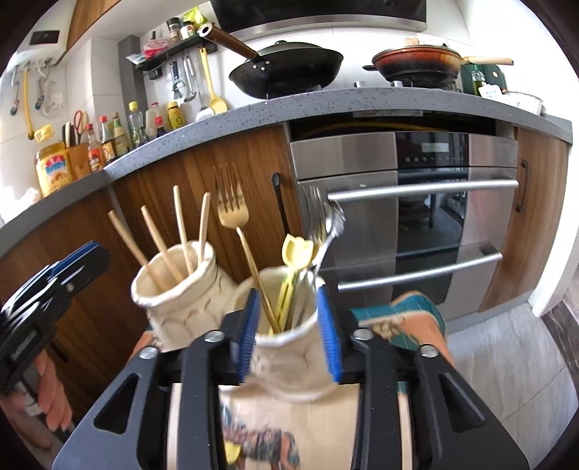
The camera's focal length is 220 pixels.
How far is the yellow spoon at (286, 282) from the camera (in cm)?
18.8
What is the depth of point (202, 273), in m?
0.150
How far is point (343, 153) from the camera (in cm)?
38.0
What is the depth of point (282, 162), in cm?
39.7
